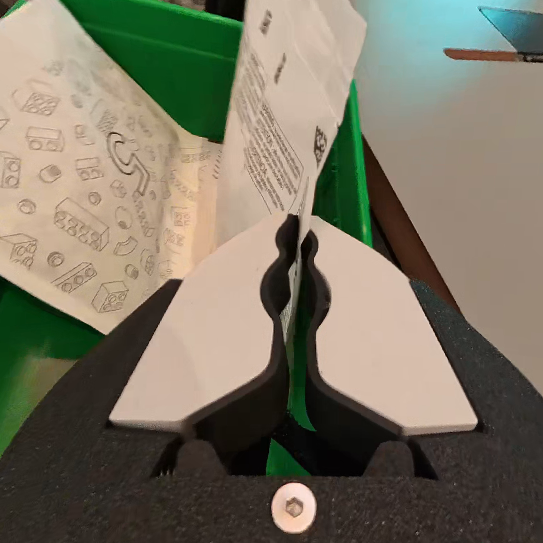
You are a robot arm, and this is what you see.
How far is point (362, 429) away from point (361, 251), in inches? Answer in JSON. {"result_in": 2.0}
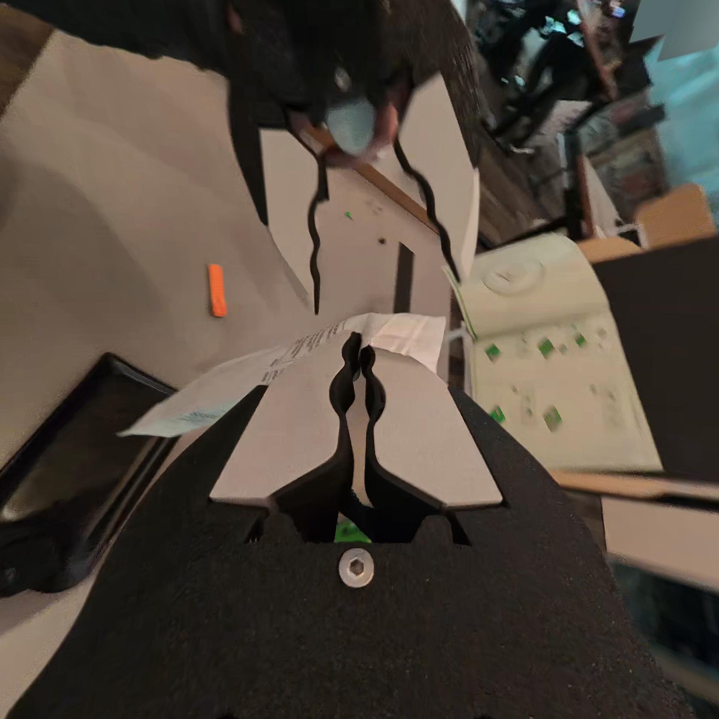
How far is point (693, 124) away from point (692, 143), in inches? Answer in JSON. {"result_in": 9.2}
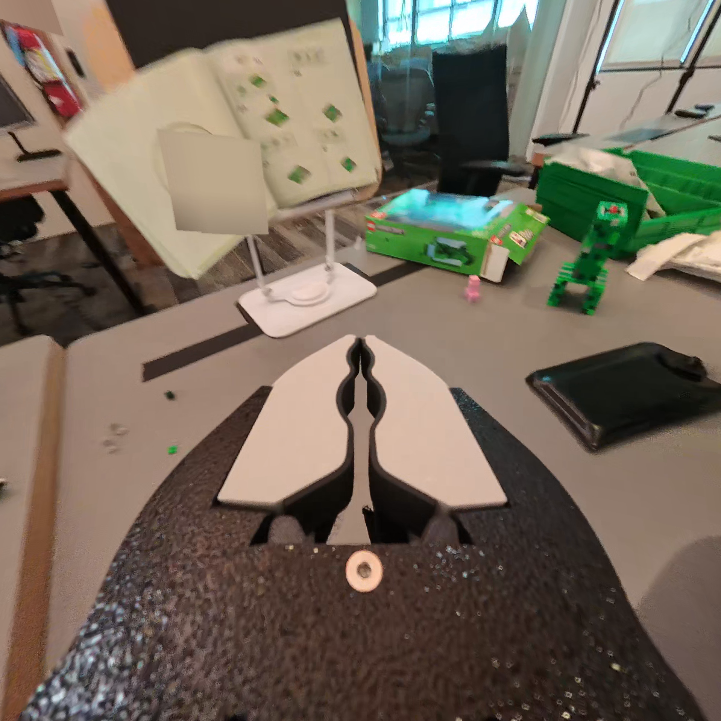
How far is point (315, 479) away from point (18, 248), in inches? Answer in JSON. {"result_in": 160.0}
